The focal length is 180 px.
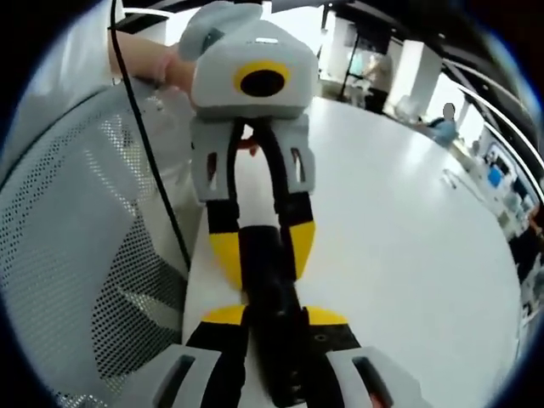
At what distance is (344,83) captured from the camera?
1345mm

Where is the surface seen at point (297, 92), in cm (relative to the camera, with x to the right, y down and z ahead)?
(1.3, -7.1, 8.1)

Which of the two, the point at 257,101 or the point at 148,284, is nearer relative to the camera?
the point at 257,101

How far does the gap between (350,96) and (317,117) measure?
1933 mm

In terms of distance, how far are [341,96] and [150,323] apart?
227.8 centimetres

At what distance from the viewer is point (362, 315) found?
12.7cm

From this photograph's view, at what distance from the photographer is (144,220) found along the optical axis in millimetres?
137

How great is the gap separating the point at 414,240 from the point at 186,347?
26.1 cm

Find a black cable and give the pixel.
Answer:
(147, 144)

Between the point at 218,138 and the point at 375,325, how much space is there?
0.20 metres

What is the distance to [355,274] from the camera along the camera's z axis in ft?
0.50

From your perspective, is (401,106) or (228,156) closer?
(228,156)

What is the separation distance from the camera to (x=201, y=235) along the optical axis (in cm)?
15.8

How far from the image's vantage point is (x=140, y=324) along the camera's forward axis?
0.328 ft

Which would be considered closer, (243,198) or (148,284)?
(148,284)

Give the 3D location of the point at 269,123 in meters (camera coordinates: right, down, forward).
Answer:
(-0.004, -0.068, 0.115)

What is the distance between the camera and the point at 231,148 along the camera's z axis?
0.11 meters

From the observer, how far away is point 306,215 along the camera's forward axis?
124 mm
